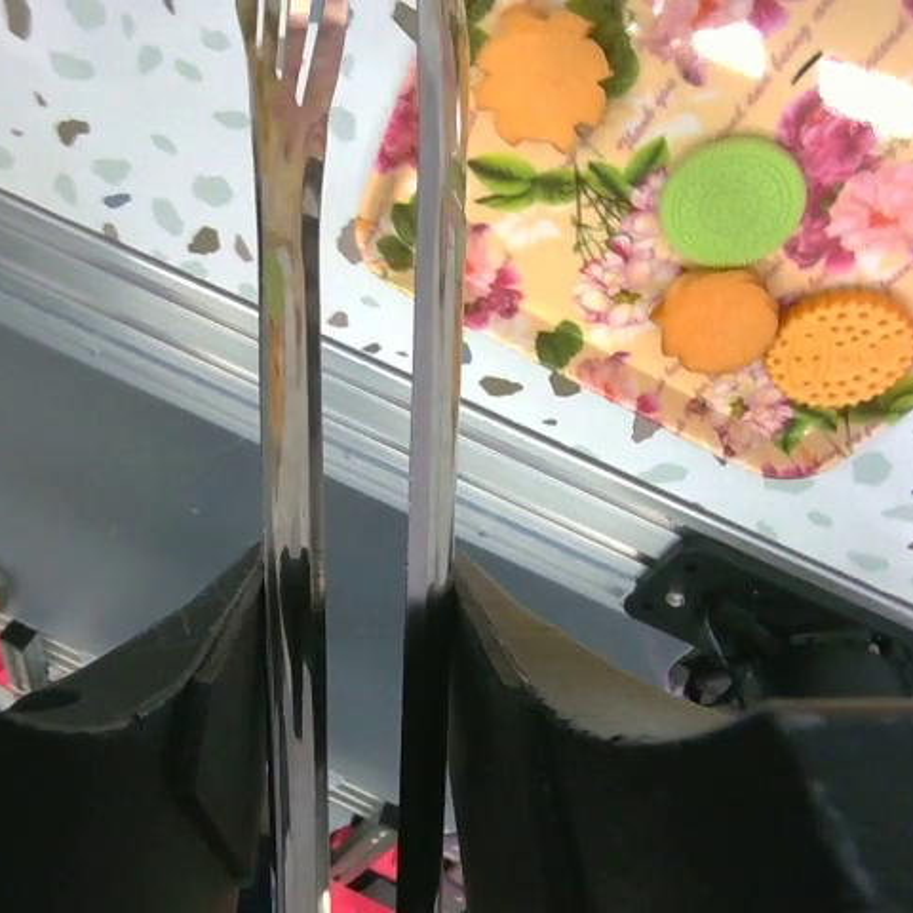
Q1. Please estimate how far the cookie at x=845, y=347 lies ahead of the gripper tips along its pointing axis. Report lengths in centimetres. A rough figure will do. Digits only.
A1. 12

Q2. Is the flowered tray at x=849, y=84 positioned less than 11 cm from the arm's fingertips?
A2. no

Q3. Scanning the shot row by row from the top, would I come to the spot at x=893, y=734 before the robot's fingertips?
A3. no

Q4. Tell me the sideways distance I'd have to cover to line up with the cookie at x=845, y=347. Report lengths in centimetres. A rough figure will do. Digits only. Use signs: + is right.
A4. +17

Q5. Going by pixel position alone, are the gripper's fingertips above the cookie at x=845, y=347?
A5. no

